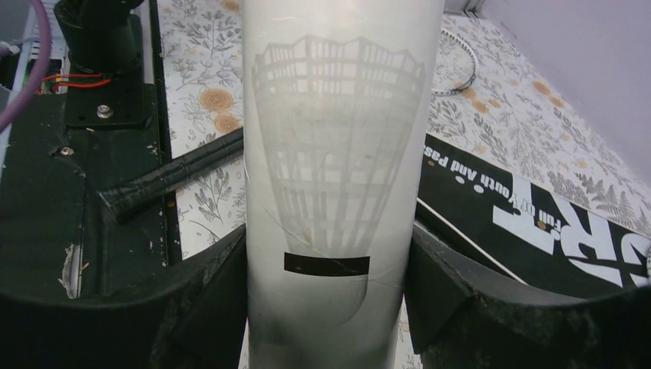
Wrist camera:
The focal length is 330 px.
Is the separation between point (129, 201) and the camera under 30 inches? (Y/N)
Answer:
Y.
whether point (595, 209) is farther from the viewer than point (327, 150)
(Y/N)
Answer:
Y.
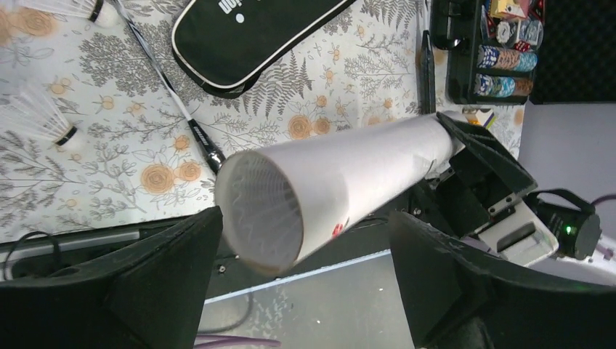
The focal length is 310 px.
Is the separation between point (131, 126) and the camera under 7 inches? (Y/N)
Answer:
N.
whether point (253, 333) is farther from the viewer than point (20, 105)
(Y/N)
Answer:
Y.
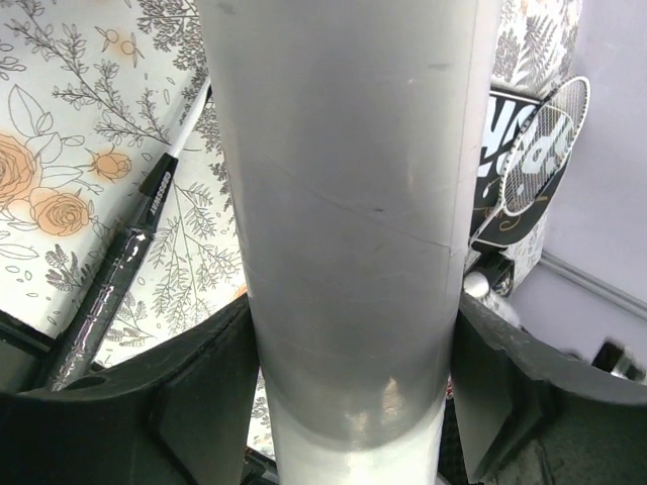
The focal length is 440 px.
Is the separation between point (427, 31) and the camera under 5 inches? (Y/N)
Answer:
Y.
whether point (526, 141) is farther from the viewer than point (73, 317)
(Y/N)
Answer:
Y.
